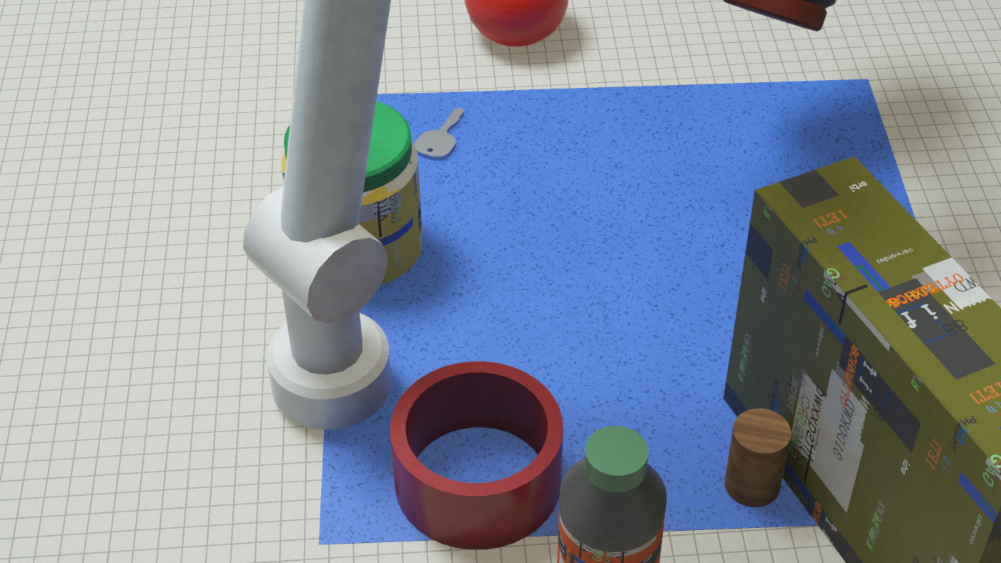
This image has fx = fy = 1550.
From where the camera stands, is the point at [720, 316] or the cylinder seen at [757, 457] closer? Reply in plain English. Looking at the point at [720, 316] and the cylinder seen at [757, 457], what sits nearer the lens is the cylinder seen at [757, 457].
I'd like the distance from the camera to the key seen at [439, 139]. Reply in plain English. From the look of it, the key seen at [439, 139] is 1.059 m from the camera.
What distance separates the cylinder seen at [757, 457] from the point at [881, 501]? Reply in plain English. The vector from the cylinder seen at [757, 457] to the point at [881, 501] has a length of 0.076 m.
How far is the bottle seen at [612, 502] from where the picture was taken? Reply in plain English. The camera sees the bottle seen at [612, 502] at a depth of 0.734 m.
